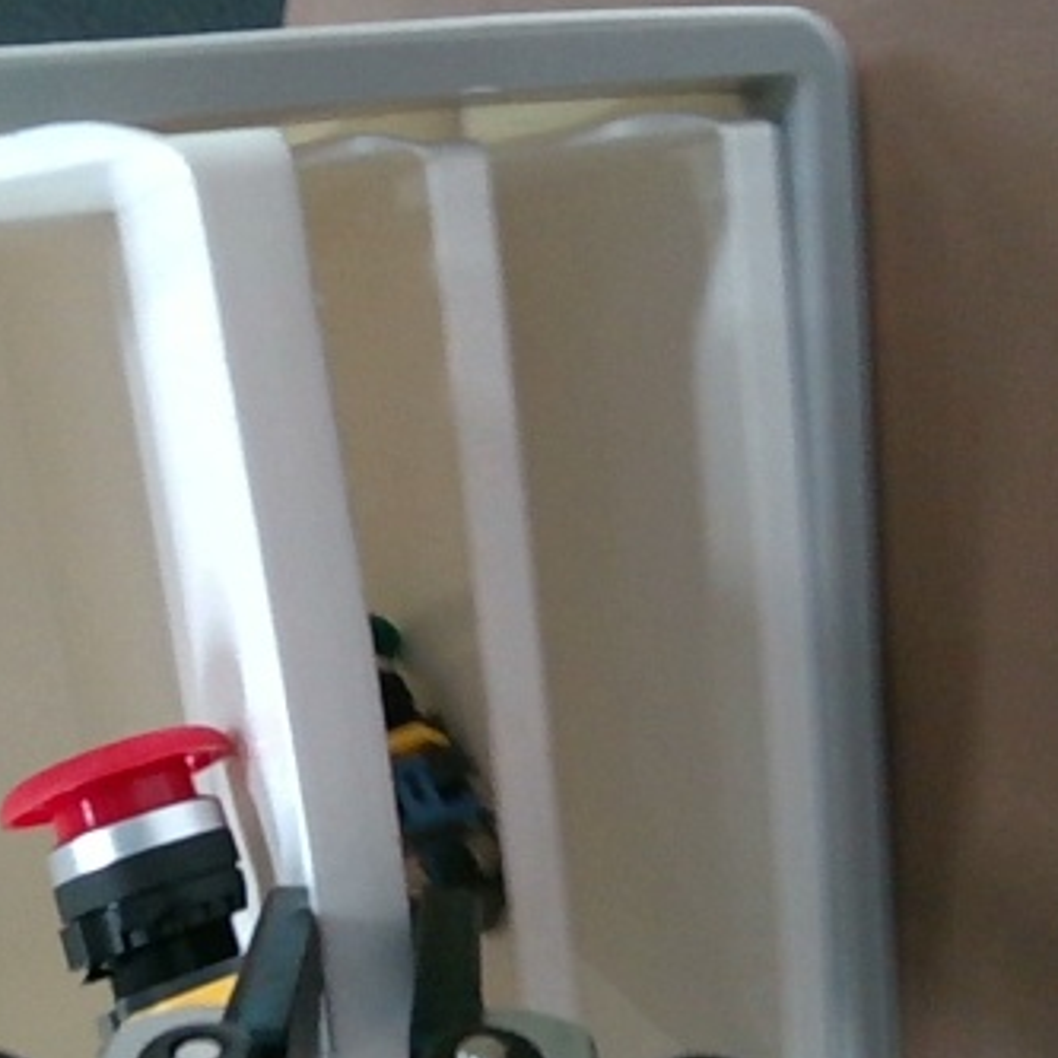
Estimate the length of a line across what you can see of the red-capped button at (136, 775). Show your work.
True span ≈ 3.4 cm
Edge pixels: (1, 822), (230, 744)
Span in the image = √((230 − 1)² + (822 − 744)²) = 242 px
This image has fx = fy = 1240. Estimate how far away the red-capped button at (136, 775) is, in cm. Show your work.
Depth = focal length × true span / span in the image = 1240 × 3.4 / 242 = 17.4 cm
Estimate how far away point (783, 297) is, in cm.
25.3
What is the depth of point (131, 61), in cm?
19.5
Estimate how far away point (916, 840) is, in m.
0.273
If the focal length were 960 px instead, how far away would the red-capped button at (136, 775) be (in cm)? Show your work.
Depth = focal length × true span / span in the image = 960 × 3.4 / 242 = 13.5 cm
